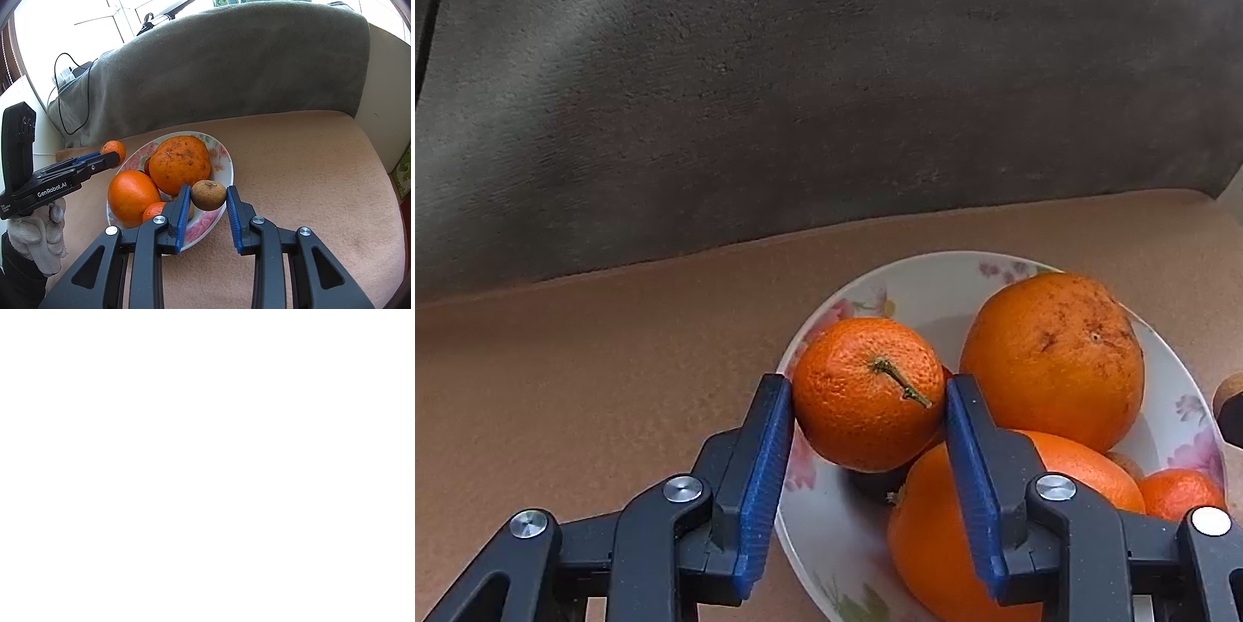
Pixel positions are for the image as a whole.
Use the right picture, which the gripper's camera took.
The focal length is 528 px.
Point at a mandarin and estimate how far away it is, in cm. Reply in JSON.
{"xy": [869, 406], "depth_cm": 10.6}
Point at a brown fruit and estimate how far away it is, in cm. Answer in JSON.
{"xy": [1237, 389], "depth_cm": 14.8}
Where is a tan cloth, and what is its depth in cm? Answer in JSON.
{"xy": [494, 395], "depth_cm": 16.0}
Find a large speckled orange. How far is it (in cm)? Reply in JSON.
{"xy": [1053, 361], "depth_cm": 15.6}
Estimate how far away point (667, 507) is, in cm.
7.3
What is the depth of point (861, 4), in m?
0.160
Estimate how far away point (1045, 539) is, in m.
0.070
